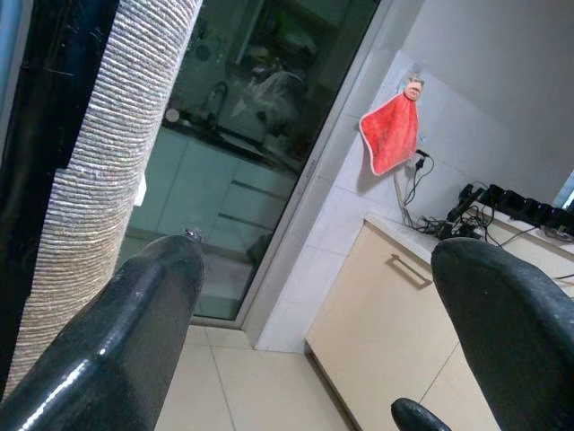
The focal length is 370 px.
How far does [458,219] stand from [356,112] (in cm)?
55.5

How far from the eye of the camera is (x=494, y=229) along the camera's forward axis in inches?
50.44

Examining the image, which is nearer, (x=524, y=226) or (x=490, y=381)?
(x=490, y=381)

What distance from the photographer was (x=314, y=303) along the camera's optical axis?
1381 mm

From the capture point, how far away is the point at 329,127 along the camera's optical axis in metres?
1.185

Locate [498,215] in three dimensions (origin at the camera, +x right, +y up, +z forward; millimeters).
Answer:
(723, 6, 1279)

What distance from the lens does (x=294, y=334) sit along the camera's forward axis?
1417mm

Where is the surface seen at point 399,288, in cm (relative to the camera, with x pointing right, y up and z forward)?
(34.0, -22.9, 116.6)

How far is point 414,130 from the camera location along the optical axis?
1150mm

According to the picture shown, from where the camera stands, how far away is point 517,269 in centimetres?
7.4

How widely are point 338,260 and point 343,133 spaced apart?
1.496ft

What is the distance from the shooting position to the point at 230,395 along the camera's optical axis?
1.157 meters

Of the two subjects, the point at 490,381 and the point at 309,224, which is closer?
the point at 490,381

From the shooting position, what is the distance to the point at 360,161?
1.177 meters

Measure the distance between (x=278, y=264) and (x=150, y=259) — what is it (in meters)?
1.258

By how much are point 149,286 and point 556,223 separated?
1.419 m

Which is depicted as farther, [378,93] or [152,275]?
[378,93]

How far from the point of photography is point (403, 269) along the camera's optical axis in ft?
3.811

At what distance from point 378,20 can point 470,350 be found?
1210 millimetres

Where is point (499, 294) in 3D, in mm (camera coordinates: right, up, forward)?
(42, -16, 74)
